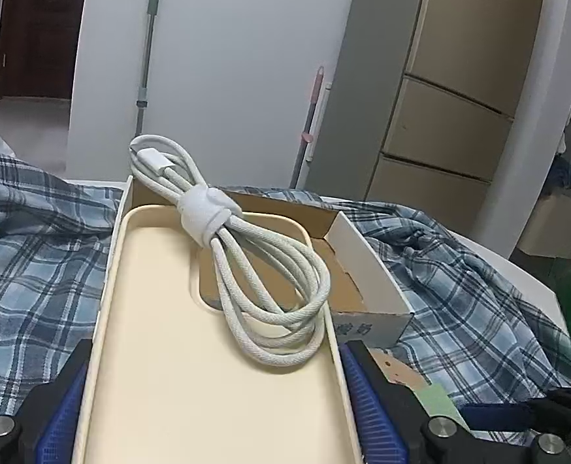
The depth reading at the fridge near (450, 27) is 1005 mm.
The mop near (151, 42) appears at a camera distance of 1204 mm.
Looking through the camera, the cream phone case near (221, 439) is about 92 mm away.
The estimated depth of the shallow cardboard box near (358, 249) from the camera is 419 mm.
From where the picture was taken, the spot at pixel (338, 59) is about 1451 mm away.
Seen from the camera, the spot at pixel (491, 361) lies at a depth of 344 mm.
